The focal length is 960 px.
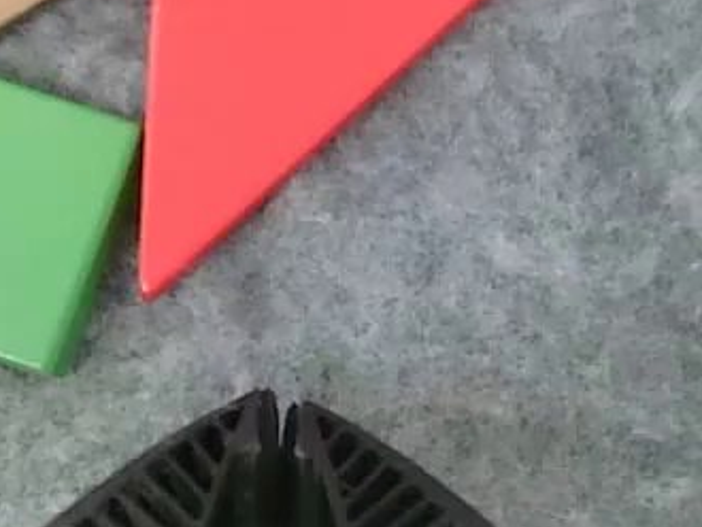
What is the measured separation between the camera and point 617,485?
136 mm

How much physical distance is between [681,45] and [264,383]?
80 millimetres

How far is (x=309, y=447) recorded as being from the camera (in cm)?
11.7

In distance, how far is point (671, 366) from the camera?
139 millimetres

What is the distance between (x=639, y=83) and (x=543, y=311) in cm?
3.7

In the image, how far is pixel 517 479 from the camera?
135mm

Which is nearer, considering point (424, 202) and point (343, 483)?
point (343, 483)

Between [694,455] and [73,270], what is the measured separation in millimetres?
90

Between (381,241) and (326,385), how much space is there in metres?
0.022

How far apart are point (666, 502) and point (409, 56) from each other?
73mm

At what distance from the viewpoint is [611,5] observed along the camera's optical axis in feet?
0.474

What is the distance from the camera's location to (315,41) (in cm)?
13.3

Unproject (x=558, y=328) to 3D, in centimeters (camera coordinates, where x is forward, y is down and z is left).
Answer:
(13.8, 0.9, -3.0)

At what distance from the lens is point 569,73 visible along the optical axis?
0.143 meters

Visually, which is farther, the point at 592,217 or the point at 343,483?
the point at 592,217

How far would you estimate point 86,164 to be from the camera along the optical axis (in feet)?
0.418

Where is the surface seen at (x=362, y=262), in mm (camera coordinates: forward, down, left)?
(138, 0, -2)

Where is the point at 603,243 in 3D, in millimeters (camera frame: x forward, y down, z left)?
(140, -3, -37)

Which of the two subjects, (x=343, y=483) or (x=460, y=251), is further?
(x=460, y=251)

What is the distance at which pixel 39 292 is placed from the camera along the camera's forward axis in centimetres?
12.5
